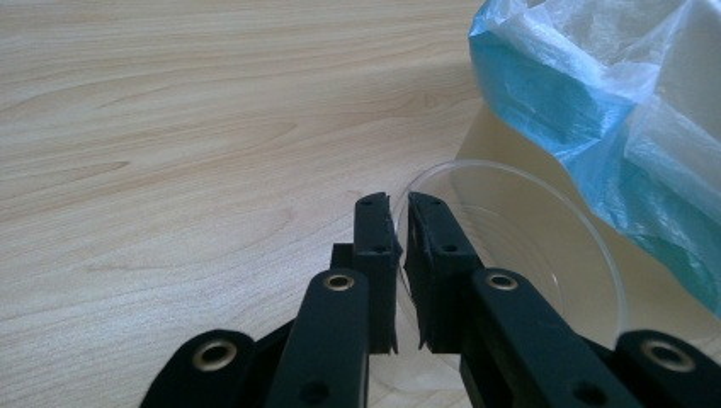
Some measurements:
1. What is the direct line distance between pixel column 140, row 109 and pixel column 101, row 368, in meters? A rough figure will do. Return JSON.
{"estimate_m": 0.15}
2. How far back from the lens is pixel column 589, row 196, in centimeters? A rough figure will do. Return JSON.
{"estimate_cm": 11}
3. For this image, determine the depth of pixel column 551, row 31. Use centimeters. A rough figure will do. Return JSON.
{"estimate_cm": 11}
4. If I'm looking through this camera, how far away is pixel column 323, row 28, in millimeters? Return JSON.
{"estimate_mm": 300}
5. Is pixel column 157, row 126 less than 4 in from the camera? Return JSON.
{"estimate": false}
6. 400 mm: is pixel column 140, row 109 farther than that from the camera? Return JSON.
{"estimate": false}
